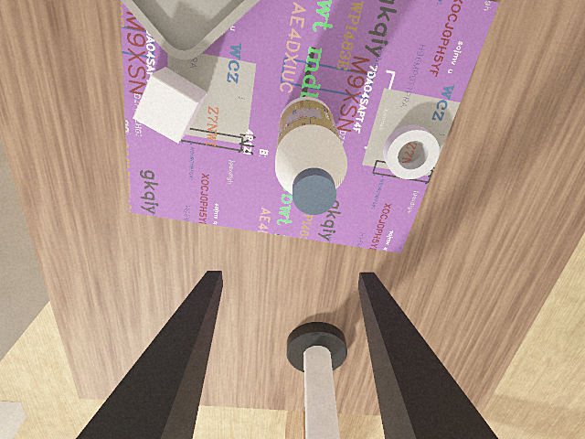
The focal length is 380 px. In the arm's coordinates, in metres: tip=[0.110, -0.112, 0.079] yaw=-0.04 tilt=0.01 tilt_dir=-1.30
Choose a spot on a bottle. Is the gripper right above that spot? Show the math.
Bottle: at (310, 155)
Spot straight below the gripper: (291, 173)
Offset right in the picture ~ 0.013 m
Offset up in the picture ~ 0.014 m
Picture right, in the arm's axes = (cos(yaw), sin(yaw)) = (cos(-0.04), sin(-0.04)) = (0.999, -0.040)
Picture up, in the arm's axes = (-sin(yaw), cos(yaw)) = (0.040, 0.999)
Move = offset right * picture right + offset up * picture up = 0.013 * (0.999, -0.040) + 0.014 * (0.040, 0.999) = (0.014, 0.013) m
Goal = tip + move = (0.110, -0.112) + (0.014, 0.013) = (0.124, -0.099) m
Distance to move = sqrt(0.014**2 + 0.013**2) = 0.019 m
Lined up (within 0.02 m)? 0.019 < 0.02, so yes
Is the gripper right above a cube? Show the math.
Cube: at (169, 103)
Spot straight below the gripper: (291, 173)
Offset right in the picture ~ -0.112 m
Offset up in the picture ~ 0.027 m
Picture right, in the arm's axes = (cos(yaw), sin(yaw)) = (cos(-0.04), sin(-0.04)) = (0.999, -0.040)
Picture up, in the arm's axes = (-sin(yaw), cos(yaw)) = (0.040, 0.999)
Move = offset right * picture right + offset up * picture up = -0.112 * (0.999, -0.040) + 0.027 * (0.040, 0.999) = (-0.111, 0.031) m
Goal = tip + move = (0.110, -0.112) + (-0.111, 0.031) = (-0.001, -0.081) m
Distance to move = sqrt((-0.111)**2 + 0.031**2) = 0.115 m
Lined up (within 0.02 m)? 0.115 >= 0.02, so no
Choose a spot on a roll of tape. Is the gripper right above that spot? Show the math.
Roll of tape: at (420, 162)
Spot straight below the gripper: (291, 173)
Offset right in the picture ~ 0.141 m
Offset up in the picture ~ -0.042 m (measured in the arm's xy plane; from this camera angle, the point appears above the landing spot)
Picture right, in the arm's axes = (cos(yaw), sin(yaw)) = (cos(-0.04), sin(-0.04)) = (0.999, -0.040)
Picture up, in the arm's axes = (-sin(yaw), cos(yaw)) = (0.040, 0.999)
Move = offset right * picture right + offset up * picture up = 0.141 * (0.999, -0.040) + (-0.042) * (0.040, 0.999) = (0.139, -0.048) m
Goal = tip + move = (0.110, -0.112) + (0.139, -0.048) = (0.249, -0.160) m
Distance to move = sqrt(0.139**2 + (-0.048)**2) = 0.147 m
Lined up (within 0.02 m)? 0.147 >= 0.02, so no
